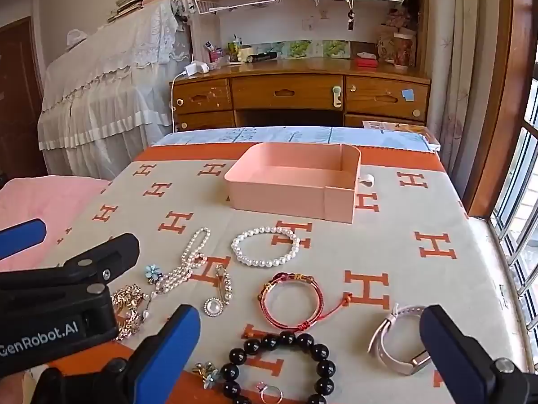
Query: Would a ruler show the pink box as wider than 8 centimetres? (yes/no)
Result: yes
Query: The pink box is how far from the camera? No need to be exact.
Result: The camera is 44 centimetres from the pink box.
